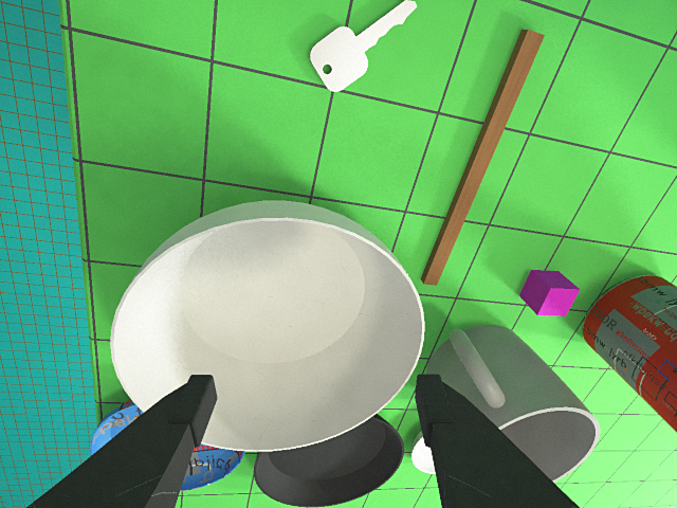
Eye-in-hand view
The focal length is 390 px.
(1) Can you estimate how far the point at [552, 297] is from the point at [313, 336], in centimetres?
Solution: 14.6 centimeters
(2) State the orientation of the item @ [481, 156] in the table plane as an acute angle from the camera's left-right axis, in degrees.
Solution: 76°
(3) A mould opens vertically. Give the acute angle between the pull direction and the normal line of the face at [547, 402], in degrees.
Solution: 89°
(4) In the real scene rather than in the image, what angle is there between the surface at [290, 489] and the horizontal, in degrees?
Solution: 61°
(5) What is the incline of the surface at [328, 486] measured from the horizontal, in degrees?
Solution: 59°
